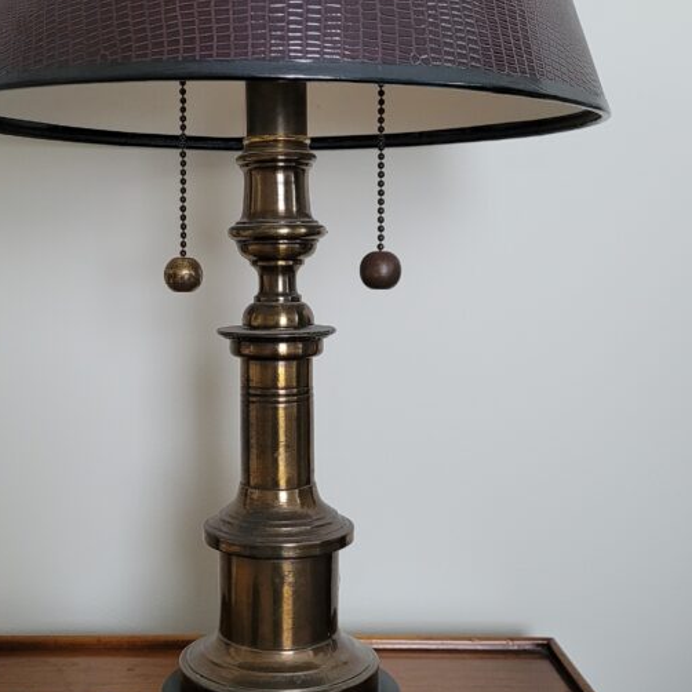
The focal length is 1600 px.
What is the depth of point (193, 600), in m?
1.296
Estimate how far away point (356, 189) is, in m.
1.276
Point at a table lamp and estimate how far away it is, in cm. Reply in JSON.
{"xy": [273, 44], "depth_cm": 79.5}
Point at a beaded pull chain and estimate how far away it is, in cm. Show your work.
Position in the image: (184, 262)
Edges: (184, 79), (184, 294)
Size in pixels = 294 - 79 = 215 px
Real size: about 13.8 cm
Depth = focal length * real size / size in pixels = 1600 * 13.8 / 215 = 102.7 cm
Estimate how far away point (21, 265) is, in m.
1.282
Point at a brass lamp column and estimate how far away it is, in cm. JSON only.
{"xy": [277, 520], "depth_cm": 99.9}
